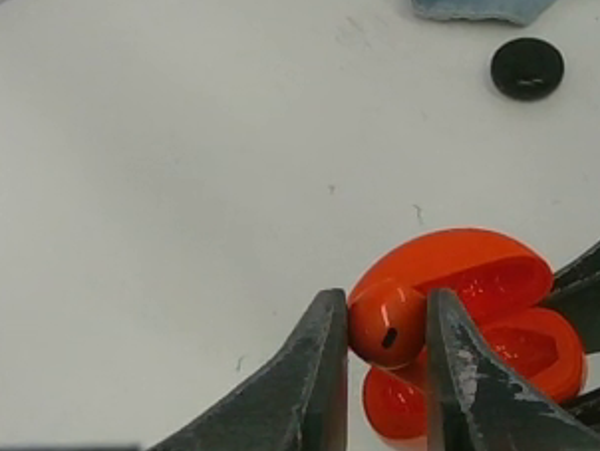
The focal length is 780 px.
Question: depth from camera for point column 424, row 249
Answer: 161 millimetres from the camera.

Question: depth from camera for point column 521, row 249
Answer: 157 millimetres from the camera.

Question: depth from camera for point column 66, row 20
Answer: 624 millimetres from the camera.

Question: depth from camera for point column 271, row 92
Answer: 543 millimetres from the camera.

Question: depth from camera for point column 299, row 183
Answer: 492 millimetres from the camera.

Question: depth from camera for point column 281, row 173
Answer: 500 millimetres from the camera.

